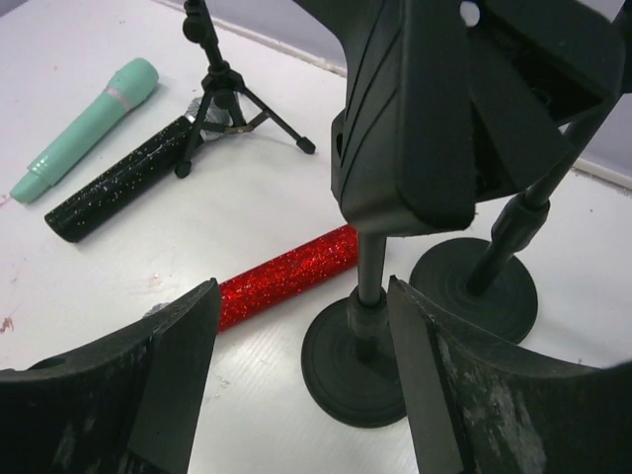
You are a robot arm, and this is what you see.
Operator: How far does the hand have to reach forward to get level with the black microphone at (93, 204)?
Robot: It's 21.1 cm.
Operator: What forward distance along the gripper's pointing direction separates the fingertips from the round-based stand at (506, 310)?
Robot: That'd be 8.2 cm.
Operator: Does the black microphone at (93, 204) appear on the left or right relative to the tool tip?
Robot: Left.
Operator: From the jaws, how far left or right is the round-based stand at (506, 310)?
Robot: Maybe 16.5 cm to the right.
